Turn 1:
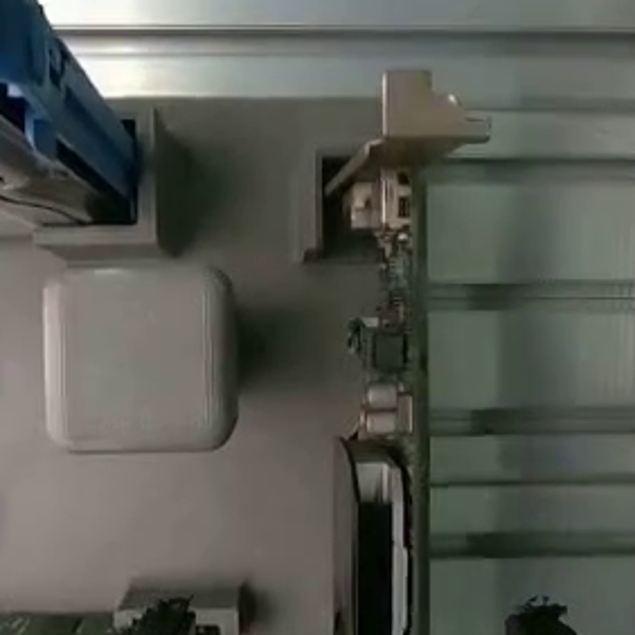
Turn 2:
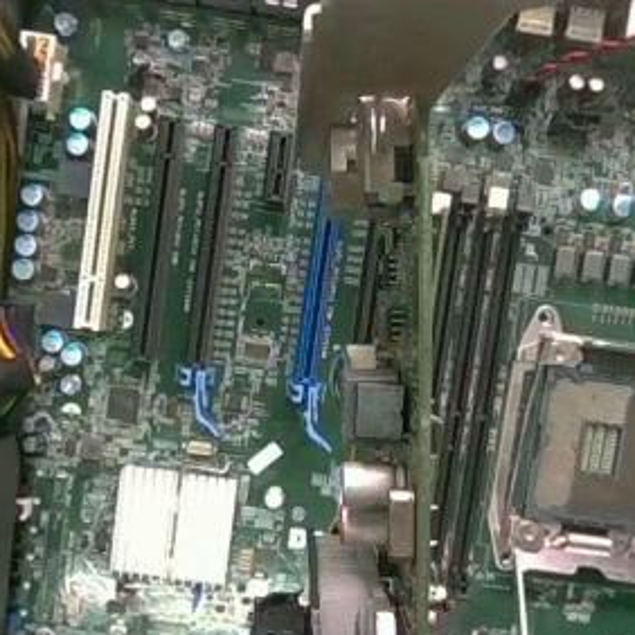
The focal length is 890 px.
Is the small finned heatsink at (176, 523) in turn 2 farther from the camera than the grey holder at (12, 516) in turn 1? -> Yes.
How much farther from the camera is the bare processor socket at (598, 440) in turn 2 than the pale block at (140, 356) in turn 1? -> 20.6 cm.
